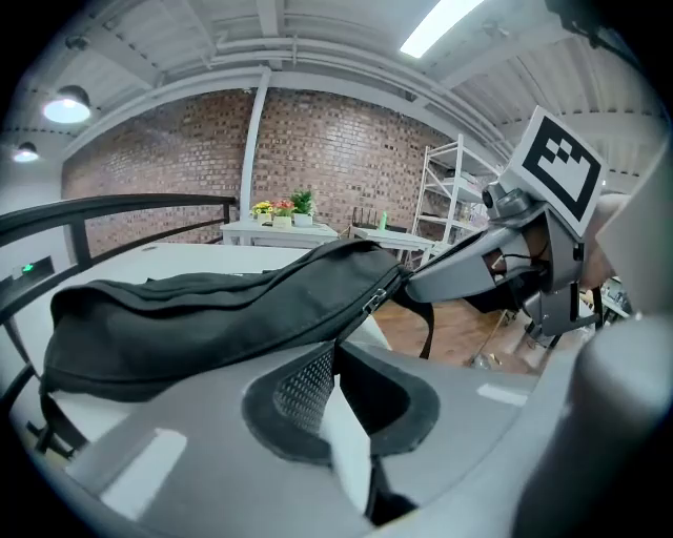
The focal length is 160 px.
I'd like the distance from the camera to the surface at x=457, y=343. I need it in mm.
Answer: 1176 mm from the camera.
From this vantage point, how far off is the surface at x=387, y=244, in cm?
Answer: Estimated at 146.7 cm.
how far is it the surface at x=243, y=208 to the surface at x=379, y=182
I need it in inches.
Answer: That's roughly 62.6 in.
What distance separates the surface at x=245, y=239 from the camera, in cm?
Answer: Around 153.5 cm.
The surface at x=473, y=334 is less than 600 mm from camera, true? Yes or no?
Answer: No.
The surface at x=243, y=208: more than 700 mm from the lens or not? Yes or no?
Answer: Yes.
